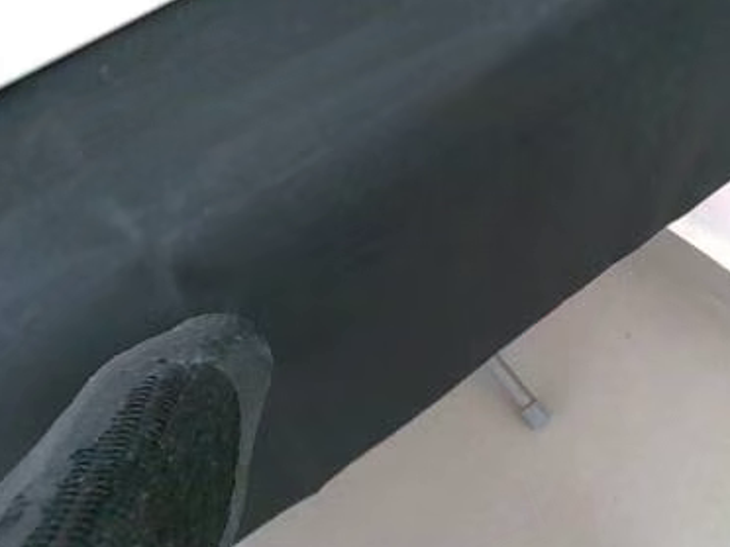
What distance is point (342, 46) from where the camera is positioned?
0.235 metres

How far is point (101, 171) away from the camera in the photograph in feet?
0.738

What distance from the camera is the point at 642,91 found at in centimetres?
25.0

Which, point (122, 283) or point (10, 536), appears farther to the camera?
point (122, 283)

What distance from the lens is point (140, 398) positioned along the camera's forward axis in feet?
0.253

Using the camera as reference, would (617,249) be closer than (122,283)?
No

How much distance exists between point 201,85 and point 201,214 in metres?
0.048

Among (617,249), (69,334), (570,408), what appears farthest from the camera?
(570,408)

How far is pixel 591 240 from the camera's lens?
0.280 meters

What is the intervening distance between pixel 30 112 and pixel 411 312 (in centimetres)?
12.7

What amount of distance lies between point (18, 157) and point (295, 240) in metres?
0.083

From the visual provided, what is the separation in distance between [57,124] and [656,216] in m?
0.207

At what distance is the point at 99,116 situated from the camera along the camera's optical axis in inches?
9.34

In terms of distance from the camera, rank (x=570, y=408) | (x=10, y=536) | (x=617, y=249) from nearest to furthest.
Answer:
(x=10, y=536) → (x=617, y=249) → (x=570, y=408)

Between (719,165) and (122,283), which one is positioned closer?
(122,283)

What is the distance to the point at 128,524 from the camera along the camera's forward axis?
0.068m

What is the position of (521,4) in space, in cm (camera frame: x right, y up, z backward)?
(4.7, 8.1, -23.2)

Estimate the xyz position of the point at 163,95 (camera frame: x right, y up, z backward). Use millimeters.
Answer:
(-58, 52, -237)

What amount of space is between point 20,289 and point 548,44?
0.514ft

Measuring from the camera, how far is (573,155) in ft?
0.822

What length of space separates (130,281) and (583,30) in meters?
0.146

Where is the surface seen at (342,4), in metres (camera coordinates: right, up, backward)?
(-0.007, 0.083, -0.245)

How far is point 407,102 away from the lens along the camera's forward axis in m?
0.221
